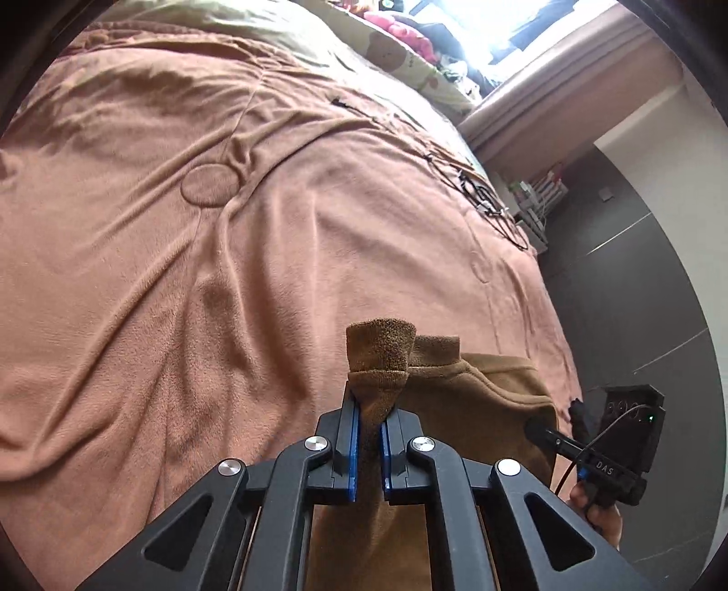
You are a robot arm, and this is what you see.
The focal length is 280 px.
**Is it the surface at [583, 276] or the surface at [398, 209] that's closer to the camera?**
The surface at [398, 209]

**How far does the bed located at [181, 227] lie from the point of view of this shot? A rough figure will do.**
179 millimetres

**How far does the surface at [246, 238] sit from the bed located at [181, 227]? A rough figure will do.**
56 millimetres

**Estimate how far from the lens the surface at [527, 281] is. A rough figure will do.**
504 millimetres

**At what distance from the camera does the surface at [246, 238] appear? A rough figure will do.**
206 millimetres

**For this image, determine the depth of the surface at [307, 414]. A rough figure will do.**
163 millimetres

**Along the viewing direction, how far away is the surface at [551, 213]? A rough figure will do.**
1449 millimetres

